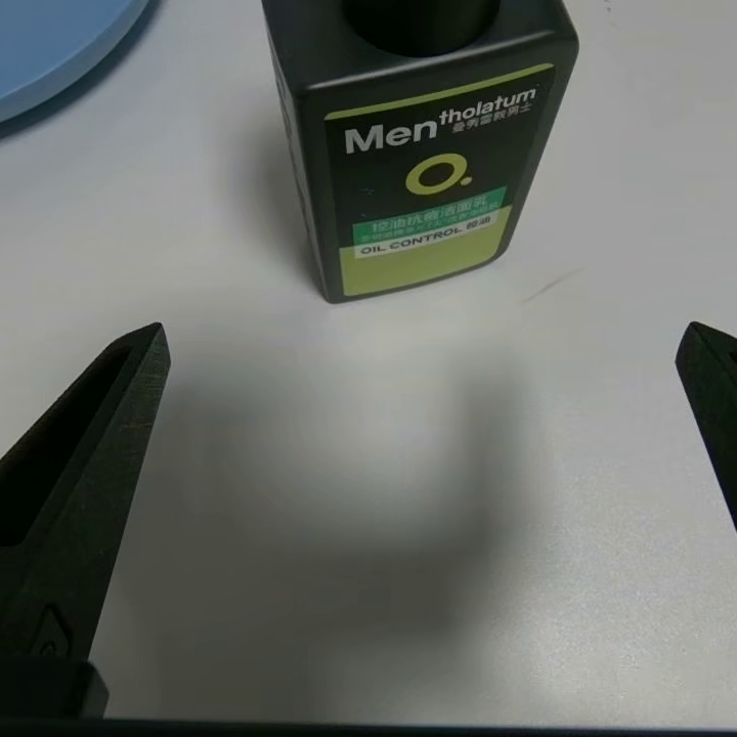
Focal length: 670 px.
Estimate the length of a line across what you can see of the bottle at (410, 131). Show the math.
Actual size: about 6.3 cm
Edge pixels: (291, 153), (559, 104)
Size in pixels = sqrt((559 - 291)^2 + (153 - 104)^2) = 272 px
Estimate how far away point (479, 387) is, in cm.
21.5
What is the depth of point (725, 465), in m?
0.101
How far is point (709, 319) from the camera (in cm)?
22.1
